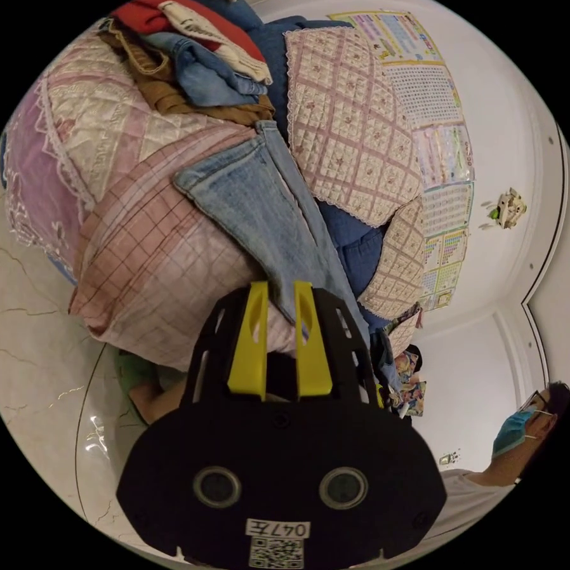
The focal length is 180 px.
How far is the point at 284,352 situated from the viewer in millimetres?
329

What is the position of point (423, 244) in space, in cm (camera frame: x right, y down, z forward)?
(116.3, -33.8, 122.7)

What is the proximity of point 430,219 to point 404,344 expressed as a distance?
188.8 centimetres

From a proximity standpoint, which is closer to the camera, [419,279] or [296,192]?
[296,192]

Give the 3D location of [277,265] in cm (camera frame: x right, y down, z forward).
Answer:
(-1.2, -3.2, 29.5)

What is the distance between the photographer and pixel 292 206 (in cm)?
44.3

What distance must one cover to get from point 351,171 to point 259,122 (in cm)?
59.6

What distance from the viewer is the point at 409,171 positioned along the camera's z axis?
83.0 centimetres

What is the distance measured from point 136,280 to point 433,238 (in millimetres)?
2497

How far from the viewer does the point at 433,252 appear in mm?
1795

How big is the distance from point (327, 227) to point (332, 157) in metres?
0.422

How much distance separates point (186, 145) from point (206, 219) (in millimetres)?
121

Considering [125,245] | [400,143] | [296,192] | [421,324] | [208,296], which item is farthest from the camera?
[421,324]

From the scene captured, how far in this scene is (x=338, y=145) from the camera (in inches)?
26.49

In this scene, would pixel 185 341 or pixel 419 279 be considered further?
pixel 419 279

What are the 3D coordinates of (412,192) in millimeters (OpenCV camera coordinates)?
(881, -631, 956)

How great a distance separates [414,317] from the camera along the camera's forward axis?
199.1cm

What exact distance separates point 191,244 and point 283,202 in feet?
0.922

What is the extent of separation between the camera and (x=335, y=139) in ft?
2.142

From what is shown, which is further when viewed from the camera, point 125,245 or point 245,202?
point 245,202

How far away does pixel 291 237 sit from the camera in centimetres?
38.3

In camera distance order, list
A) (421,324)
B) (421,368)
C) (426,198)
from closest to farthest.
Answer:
(426,198) → (421,324) → (421,368)

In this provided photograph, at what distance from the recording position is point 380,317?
1661 millimetres
